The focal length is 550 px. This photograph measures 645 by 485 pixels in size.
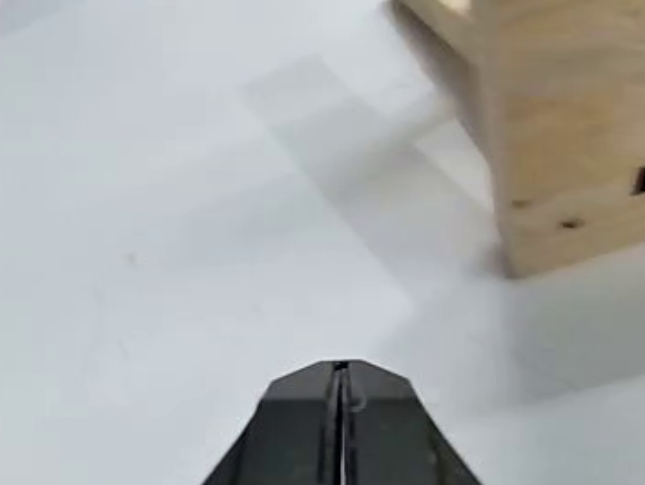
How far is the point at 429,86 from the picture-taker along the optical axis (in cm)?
28.9

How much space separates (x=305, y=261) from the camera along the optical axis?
0.236 meters

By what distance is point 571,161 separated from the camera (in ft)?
0.549

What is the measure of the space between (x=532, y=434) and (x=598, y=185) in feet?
0.258

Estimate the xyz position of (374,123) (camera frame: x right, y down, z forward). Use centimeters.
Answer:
(2.6, -5.7, 28.5)

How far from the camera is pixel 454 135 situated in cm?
25.8

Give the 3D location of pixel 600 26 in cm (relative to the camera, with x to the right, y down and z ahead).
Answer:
(6.7, -5.1, 14.4)

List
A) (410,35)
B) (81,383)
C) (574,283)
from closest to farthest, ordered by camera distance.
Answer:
(574,283) < (81,383) < (410,35)

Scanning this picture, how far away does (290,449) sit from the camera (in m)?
0.066

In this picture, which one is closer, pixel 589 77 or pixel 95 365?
pixel 589 77

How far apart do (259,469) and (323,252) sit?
0.570 feet

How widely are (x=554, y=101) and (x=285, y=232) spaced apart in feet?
0.427

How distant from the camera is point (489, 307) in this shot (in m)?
0.190

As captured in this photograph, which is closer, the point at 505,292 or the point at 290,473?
the point at 290,473

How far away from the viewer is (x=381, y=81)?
308mm

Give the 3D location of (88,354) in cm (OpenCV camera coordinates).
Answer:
(-10.2, 4.9, 23.9)

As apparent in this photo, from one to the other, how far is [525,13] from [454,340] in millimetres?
97

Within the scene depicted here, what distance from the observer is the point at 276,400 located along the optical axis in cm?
7.6

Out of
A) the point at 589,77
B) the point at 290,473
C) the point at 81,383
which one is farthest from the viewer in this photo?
the point at 81,383

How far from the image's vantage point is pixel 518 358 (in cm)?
17.2

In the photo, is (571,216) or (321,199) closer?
(571,216)

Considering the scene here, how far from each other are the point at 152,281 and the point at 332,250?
88 millimetres

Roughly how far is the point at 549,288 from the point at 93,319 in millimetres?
196
